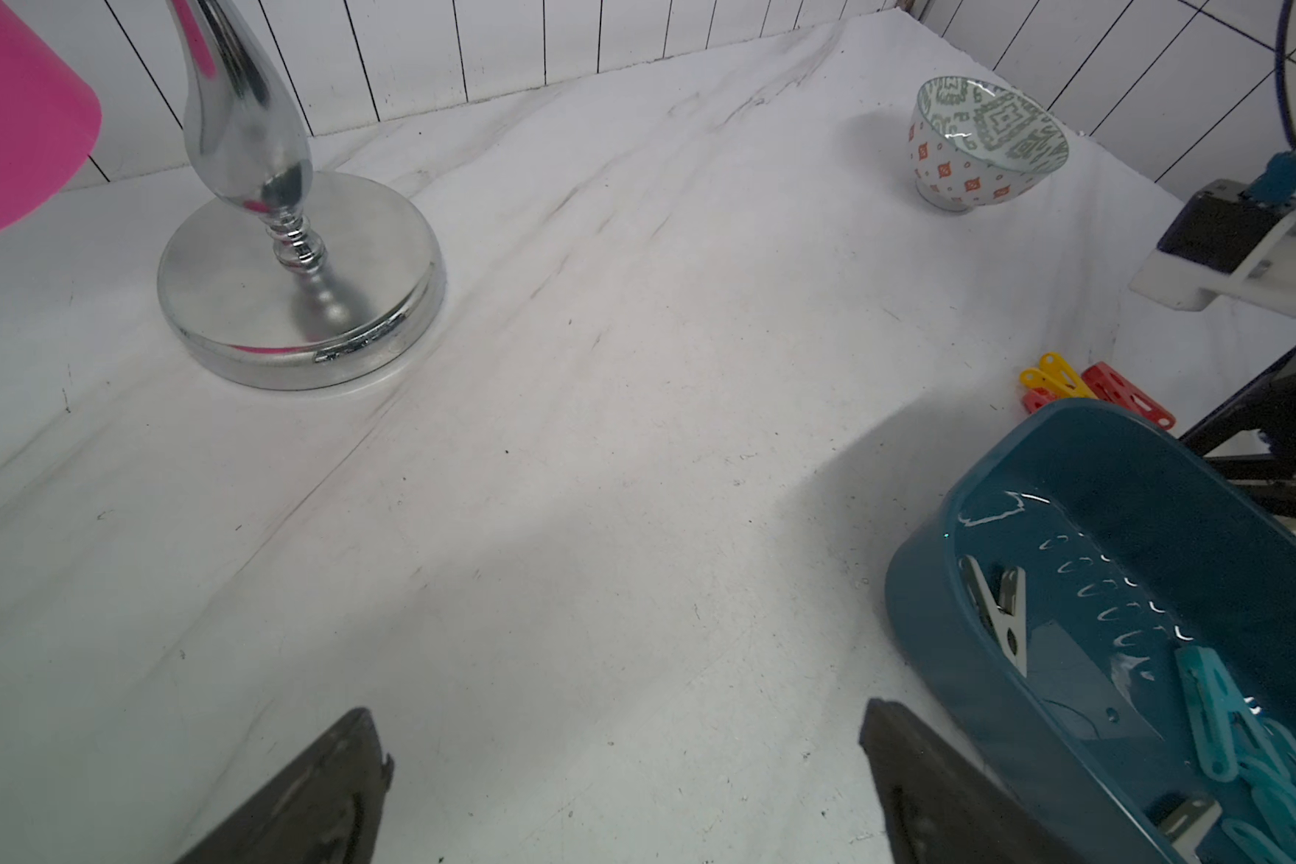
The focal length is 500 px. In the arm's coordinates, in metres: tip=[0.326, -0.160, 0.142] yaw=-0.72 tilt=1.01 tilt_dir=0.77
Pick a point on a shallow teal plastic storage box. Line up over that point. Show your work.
Shallow teal plastic storage box: at (1157, 563)
Spot straight below the gripper: (567, 741)
Offset right in the picture: about 0.307 m
Offset up in the picture: about 0.075 m
Picture right, in the arm's axes = (cos(yaw), sin(yaw)) = (cos(-0.72), sin(-0.72)) = (0.752, -0.659)
Picture up, in the arm's axes = (-sin(yaw), cos(yaw)) = (0.659, 0.752)
Move = offset right * picture right + offset up * picture up = 0.307 * (0.752, -0.659) + 0.075 * (0.659, 0.752) = (0.280, -0.146) m
New position = tip + move = (0.326, -0.160) + (0.280, -0.146) = (0.606, -0.306) m
Distance to move = sqrt(0.280^2 + (-0.146)^2) = 0.316 m
Lined up before moving (within 0.02 m)? 0.316 >= 0.02, so no
